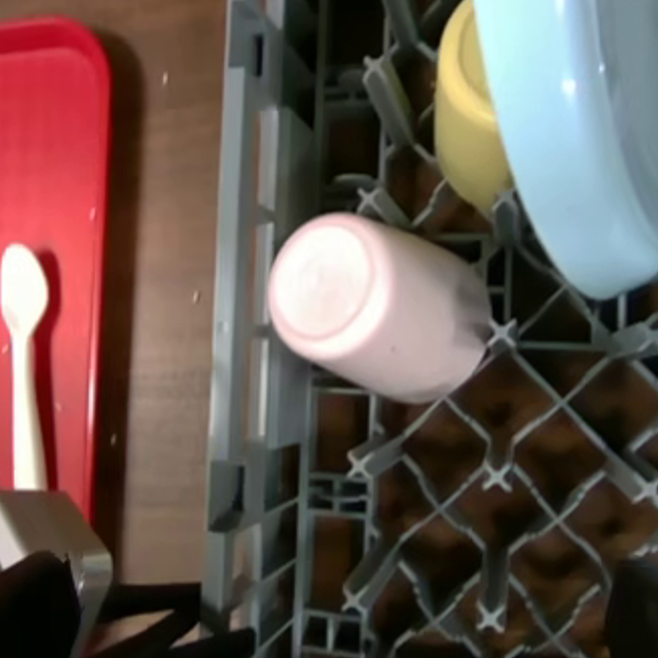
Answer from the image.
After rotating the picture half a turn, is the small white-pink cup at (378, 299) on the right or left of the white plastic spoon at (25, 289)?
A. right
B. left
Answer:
B
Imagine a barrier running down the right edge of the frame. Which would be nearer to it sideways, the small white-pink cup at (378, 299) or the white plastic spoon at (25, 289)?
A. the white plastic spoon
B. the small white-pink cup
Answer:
B
